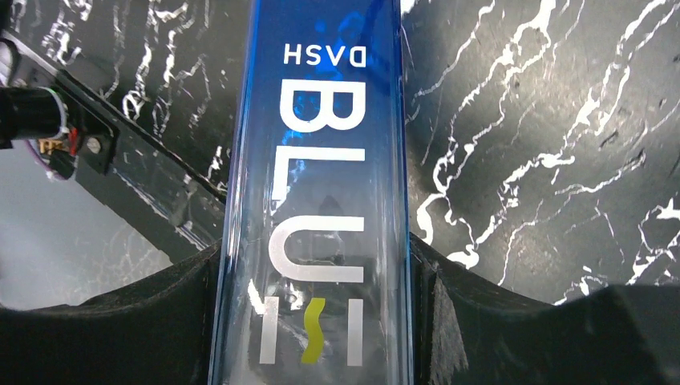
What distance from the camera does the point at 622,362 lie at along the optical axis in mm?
36

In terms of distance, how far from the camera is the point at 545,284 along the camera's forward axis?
27.2 cm

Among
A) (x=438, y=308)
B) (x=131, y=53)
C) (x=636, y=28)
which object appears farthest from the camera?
(x=131, y=53)

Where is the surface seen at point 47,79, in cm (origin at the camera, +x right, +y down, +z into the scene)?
(-38.0, -15.1, 44.6)

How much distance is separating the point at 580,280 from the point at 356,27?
25.5 centimetres

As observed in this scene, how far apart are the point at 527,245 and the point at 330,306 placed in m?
0.227

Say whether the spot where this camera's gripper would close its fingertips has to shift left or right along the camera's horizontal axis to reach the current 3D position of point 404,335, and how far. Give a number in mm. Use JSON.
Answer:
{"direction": "right", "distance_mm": 26}

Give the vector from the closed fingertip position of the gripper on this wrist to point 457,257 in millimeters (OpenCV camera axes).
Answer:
(107, 34, 145)

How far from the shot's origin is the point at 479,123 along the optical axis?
0.867 feet

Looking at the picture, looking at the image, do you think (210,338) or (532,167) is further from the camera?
(532,167)

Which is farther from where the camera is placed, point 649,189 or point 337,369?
point 649,189

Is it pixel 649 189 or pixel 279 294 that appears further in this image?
pixel 649 189

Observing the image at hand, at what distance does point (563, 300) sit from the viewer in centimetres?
26.9

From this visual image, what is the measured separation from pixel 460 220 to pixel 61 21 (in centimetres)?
51.2

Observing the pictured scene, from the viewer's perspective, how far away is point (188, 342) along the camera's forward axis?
85mm

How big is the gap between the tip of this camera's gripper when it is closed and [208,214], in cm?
28.6

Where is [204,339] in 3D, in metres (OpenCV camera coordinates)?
(-0.038, 0.040, 0.097)

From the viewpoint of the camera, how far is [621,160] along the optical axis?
0.235 metres

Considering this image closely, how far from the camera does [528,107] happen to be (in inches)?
9.81

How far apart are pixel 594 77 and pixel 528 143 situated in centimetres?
5.7

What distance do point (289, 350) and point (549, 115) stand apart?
0.242 metres

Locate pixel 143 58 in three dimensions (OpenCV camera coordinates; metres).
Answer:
(-0.217, -0.151, 0.380)

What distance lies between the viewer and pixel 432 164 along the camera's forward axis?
0.935 ft

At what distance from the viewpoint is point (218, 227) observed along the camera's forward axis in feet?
1.292

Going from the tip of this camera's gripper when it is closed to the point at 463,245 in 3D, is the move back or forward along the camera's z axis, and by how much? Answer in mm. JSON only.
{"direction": "forward", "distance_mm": 140}

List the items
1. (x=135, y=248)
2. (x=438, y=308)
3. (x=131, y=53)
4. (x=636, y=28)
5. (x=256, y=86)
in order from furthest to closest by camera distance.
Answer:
(x=135, y=248), (x=131, y=53), (x=636, y=28), (x=256, y=86), (x=438, y=308)

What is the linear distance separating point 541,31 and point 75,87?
1.686 ft
